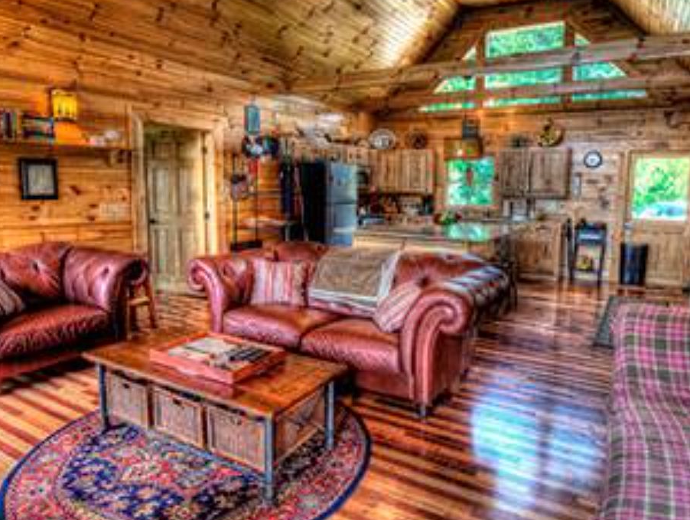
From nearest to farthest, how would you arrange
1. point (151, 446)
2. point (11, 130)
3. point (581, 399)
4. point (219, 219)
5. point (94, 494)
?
point (94, 494) → point (151, 446) → point (581, 399) → point (11, 130) → point (219, 219)

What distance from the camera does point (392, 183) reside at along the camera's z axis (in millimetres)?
8935

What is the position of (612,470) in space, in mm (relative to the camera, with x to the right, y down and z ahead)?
(968, 757, 1710)

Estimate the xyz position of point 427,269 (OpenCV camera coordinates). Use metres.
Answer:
(0.64, 0.07, 3.64)

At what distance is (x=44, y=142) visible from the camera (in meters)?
4.26

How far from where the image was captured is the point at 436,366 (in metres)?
2.98

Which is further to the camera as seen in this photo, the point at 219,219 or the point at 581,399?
the point at 219,219

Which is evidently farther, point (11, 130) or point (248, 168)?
point (248, 168)

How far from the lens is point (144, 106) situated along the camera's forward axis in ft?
17.2

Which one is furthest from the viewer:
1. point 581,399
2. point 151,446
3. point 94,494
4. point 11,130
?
point 11,130

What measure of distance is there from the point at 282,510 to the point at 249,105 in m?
5.40

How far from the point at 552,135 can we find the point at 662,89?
63.6 inches

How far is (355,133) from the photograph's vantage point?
28.4 feet

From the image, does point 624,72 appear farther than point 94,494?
Yes

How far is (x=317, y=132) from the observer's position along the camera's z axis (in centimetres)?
759

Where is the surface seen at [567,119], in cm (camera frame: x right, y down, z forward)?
(364, -230, 752)

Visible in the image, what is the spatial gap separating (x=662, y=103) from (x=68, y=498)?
26.9 feet

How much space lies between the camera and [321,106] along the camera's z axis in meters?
7.71

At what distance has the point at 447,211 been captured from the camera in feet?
28.1

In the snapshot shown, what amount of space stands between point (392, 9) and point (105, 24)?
146 inches

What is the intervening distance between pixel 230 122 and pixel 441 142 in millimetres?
4077

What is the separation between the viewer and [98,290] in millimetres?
3967

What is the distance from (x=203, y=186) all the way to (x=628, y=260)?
6.24m
